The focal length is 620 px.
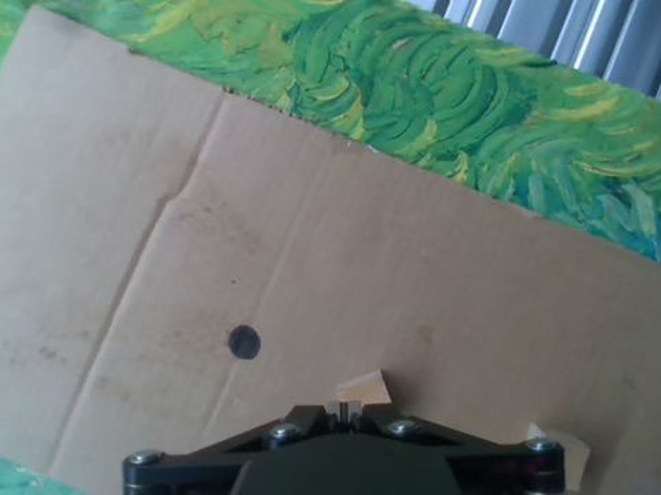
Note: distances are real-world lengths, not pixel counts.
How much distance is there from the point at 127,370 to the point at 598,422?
31.5cm

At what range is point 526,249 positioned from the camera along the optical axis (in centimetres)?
41.6

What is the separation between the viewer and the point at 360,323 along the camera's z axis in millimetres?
417

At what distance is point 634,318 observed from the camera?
41.0 cm

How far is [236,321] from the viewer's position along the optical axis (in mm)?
420

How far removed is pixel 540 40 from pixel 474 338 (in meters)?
0.21

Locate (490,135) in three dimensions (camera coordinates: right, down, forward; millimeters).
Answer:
(111, -78, 425)

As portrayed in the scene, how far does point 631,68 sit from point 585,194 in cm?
9.4

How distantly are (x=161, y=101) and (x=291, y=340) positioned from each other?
18.5cm

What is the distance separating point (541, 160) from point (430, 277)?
112 millimetres

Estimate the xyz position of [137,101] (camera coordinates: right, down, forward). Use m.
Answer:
(-0.132, -0.100, 0.430)

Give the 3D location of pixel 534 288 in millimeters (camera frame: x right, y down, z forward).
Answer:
(138, 27, 414)

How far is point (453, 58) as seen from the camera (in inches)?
16.82

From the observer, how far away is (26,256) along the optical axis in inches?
16.86

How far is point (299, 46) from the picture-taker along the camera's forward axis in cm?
43.1

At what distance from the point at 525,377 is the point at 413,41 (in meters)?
0.24

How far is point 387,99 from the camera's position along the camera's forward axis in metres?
0.43

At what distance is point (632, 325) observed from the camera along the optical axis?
1.345 feet
